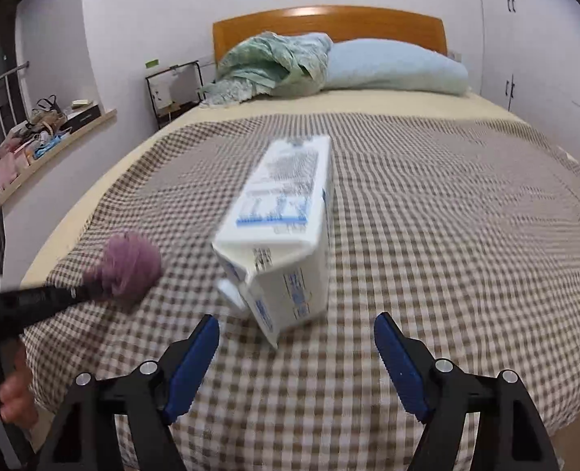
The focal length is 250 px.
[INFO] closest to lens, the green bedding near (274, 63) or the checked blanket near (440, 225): checked blanket
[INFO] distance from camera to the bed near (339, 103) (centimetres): 81.2
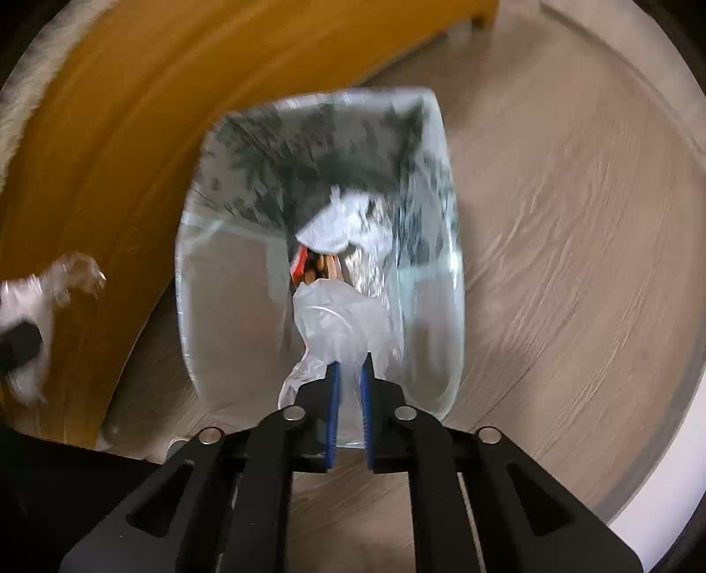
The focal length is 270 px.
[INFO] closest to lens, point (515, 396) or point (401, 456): point (401, 456)
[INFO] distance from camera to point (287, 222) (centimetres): 37.5
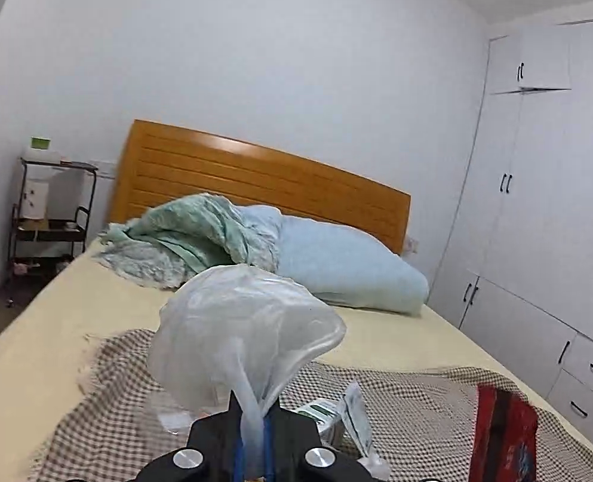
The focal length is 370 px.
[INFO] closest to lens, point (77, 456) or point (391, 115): point (77, 456)
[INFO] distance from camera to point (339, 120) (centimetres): 217.5
